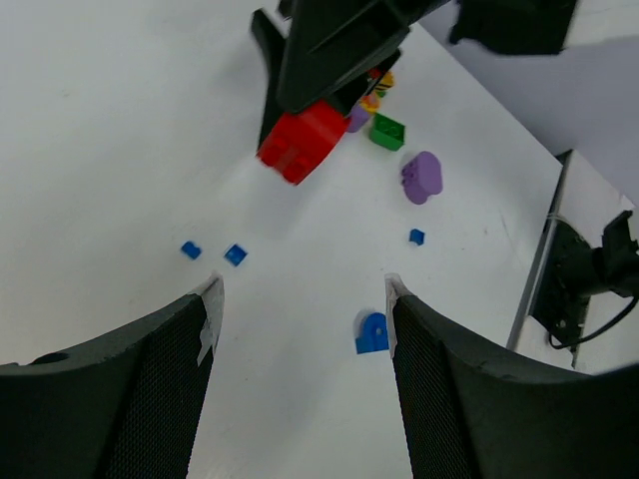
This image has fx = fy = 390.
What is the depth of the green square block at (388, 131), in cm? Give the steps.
True size ≈ 3.5 cm
Endpoints: (382, 145), (393, 121)
Size in the image = sqrt((393 - 382)^2 + (145 - 121)^2) = 26 px
Distance = focal length * true size / size in the image = 390 * 3.5 / 26 = 52.5 cm
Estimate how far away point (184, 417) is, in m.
0.11
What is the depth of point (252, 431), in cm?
33.5
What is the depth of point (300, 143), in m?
0.21
